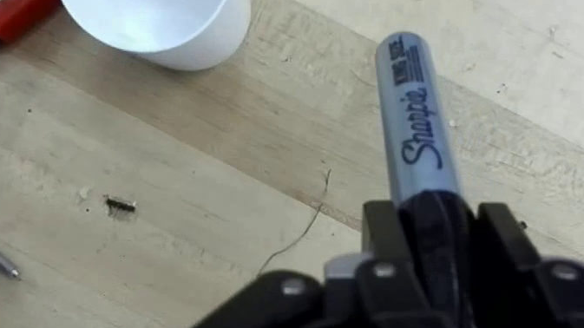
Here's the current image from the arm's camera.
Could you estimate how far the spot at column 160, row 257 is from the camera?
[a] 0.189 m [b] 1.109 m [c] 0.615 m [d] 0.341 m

[d] 0.341 m

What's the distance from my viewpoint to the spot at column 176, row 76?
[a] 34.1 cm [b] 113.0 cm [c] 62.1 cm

[a] 34.1 cm

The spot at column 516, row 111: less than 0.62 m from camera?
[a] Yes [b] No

[a] Yes

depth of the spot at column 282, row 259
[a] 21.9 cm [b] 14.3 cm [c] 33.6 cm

[c] 33.6 cm

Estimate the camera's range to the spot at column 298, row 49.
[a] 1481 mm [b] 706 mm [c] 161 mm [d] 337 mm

[d] 337 mm

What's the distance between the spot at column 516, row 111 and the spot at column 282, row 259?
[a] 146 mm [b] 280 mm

[a] 146 mm

